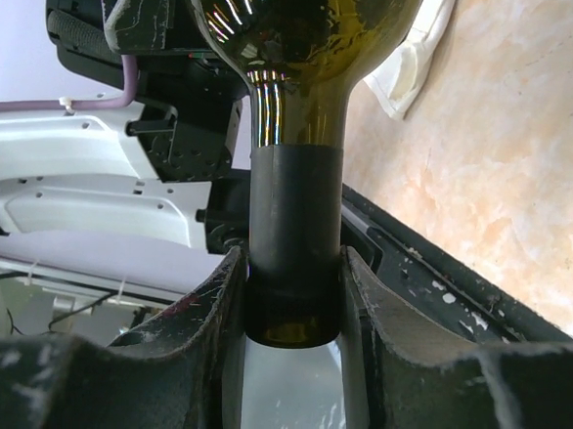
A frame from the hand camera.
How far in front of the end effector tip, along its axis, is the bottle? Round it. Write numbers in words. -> four centimetres
